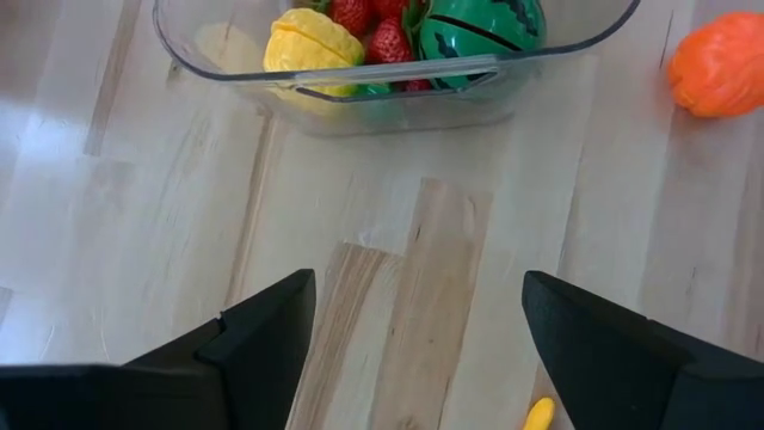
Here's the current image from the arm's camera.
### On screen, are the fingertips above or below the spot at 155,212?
Below.

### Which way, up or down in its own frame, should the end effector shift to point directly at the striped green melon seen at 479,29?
Up.

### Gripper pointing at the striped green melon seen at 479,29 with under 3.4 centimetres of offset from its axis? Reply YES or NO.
NO.

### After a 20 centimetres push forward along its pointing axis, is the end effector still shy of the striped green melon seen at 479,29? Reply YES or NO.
NO.

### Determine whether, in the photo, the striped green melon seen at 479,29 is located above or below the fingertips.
Above.

